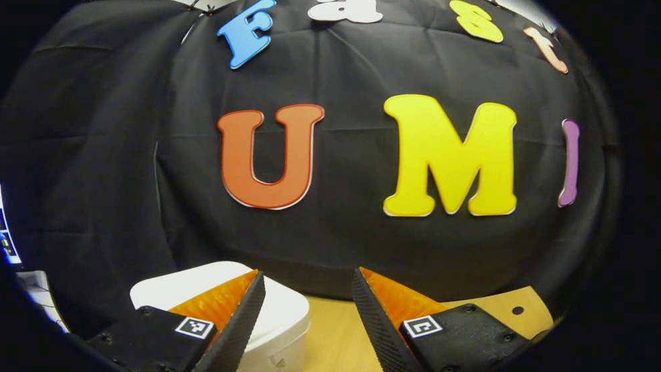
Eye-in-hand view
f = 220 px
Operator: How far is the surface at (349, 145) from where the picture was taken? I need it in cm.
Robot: approx. 45.7 centimetres
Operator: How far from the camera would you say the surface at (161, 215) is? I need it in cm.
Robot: approx. 54.9 centimetres
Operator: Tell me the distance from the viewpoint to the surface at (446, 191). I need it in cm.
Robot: approx. 40.4 centimetres
